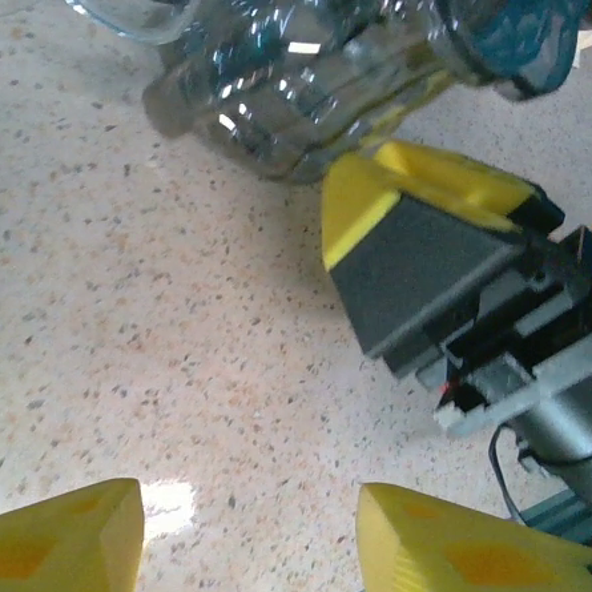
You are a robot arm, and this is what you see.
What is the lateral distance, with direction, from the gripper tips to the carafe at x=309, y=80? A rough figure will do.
From here, 2 cm to the right.
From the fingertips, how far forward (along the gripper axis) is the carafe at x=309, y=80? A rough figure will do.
Roughly 11 cm ahead of the tips.
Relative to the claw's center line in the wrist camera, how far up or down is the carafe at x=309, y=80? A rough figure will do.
You need 7 cm up.
